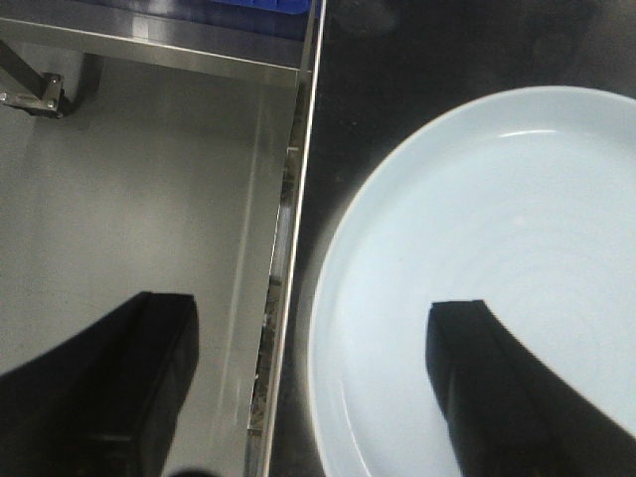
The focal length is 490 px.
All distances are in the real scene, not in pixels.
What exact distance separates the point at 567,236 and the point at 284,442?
0.130 m

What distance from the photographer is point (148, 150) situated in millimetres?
1015

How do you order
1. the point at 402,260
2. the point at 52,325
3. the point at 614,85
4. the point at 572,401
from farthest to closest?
1. the point at 52,325
2. the point at 614,85
3. the point at 402,260
4. the point at 572,401

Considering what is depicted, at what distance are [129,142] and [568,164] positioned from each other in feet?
3.121

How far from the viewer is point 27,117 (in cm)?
99.8

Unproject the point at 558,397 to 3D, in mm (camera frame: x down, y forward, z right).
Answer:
(29, 81, 41)

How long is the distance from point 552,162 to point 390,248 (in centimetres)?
7.3

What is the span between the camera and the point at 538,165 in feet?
0.624

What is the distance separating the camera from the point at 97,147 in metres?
1.005

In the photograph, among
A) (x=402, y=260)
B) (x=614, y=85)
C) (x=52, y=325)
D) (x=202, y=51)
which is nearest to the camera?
(x=402, y=260)

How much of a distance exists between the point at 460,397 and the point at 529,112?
12.7 centimetres

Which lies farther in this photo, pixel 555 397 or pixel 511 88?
pixel 511 88

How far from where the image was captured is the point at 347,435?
0.163m

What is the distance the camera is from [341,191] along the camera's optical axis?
18.6 centimetres

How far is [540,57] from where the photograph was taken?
204mm

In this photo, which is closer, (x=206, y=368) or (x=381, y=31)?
(x=381, y=31)

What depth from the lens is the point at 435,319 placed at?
0.345 ft

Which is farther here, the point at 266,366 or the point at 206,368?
the point at 206,368

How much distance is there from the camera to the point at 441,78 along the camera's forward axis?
198 mm

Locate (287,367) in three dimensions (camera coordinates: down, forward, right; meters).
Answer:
(0.052, 0.172, -0.006)

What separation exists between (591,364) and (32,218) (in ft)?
3.311

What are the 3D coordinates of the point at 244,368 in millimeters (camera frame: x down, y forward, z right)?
(293, 966, -117)

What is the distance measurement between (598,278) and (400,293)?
7.9 centimetres
